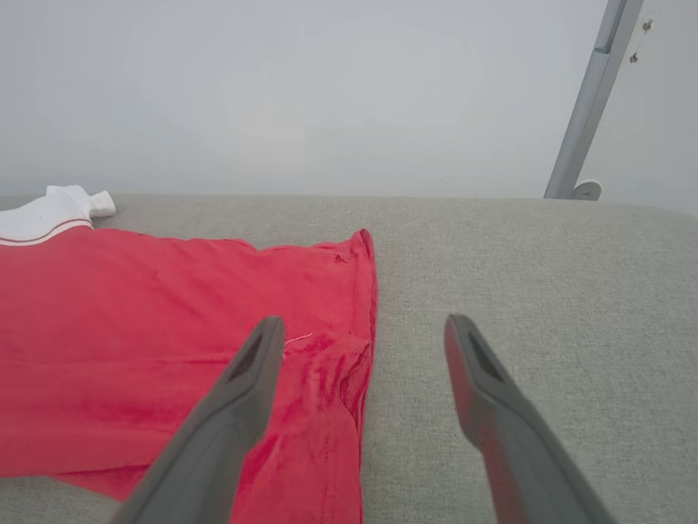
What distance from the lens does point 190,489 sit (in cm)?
6.1

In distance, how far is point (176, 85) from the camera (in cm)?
51.7

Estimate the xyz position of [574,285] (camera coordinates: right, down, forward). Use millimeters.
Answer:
(180, 19, 312)

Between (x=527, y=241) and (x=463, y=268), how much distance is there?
0.250 feet

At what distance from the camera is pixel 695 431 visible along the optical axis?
0.228 metres

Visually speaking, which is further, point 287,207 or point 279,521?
point 287,207

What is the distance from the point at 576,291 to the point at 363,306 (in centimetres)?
17.0

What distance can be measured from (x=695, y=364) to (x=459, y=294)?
0.536ft

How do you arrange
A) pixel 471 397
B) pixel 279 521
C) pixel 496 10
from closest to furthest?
pixel 471 397 → pixel 279 521 → pixel 496 10

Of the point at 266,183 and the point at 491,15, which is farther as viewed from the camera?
the point at 266,183

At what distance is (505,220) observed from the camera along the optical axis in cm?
38.5

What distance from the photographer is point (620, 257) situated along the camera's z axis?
33.9cm

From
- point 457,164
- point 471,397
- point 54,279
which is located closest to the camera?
point 471,397

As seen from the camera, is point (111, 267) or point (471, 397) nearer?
point (471, 397)

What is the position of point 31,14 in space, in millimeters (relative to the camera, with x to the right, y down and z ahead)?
(-380, -297, 463)

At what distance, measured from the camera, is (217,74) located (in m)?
0.506

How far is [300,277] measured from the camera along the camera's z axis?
32.2 cm

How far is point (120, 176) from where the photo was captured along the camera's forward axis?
612mm

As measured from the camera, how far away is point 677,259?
34.0cm

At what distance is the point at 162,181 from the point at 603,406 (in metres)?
0.619

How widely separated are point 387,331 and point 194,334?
136mm

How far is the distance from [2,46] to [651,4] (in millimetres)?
821

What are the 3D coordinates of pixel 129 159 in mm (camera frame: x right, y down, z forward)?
(-326, -153, 592)
